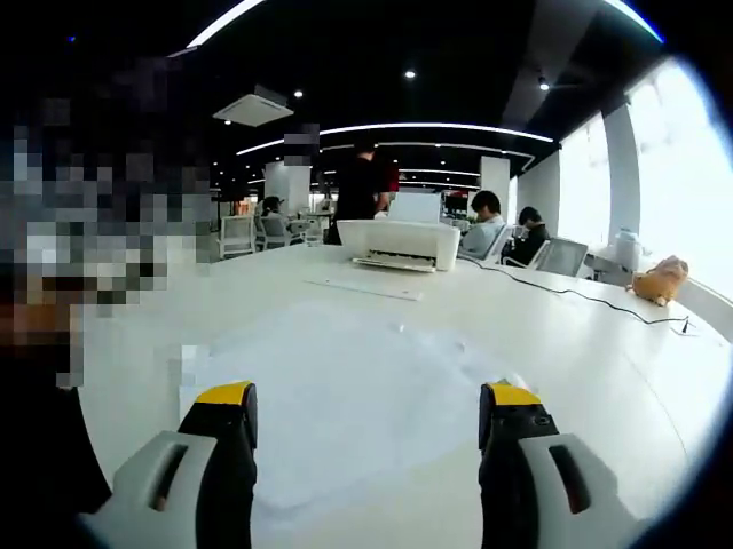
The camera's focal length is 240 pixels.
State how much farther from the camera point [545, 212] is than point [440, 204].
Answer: 2754 millimeters
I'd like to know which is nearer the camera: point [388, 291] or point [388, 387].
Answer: point [388, 387]
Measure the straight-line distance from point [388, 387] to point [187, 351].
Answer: 273 millimeters
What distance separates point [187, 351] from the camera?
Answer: 253 millimeters
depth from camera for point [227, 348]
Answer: 279 millimeters
